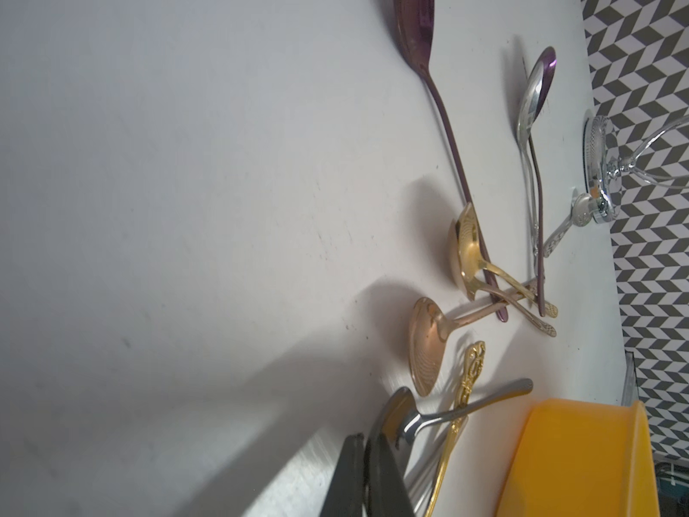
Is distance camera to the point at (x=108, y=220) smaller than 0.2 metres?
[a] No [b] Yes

b

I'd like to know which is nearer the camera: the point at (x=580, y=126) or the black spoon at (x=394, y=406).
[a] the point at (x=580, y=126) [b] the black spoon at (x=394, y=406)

b

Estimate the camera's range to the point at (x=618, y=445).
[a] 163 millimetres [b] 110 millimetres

a

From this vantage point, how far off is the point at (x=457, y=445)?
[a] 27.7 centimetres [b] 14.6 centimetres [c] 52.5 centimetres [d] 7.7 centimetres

b

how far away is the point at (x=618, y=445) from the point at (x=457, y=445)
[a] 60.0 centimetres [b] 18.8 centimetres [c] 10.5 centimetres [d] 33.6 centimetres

c

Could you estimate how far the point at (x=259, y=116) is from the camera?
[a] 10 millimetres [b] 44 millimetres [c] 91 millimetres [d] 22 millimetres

c

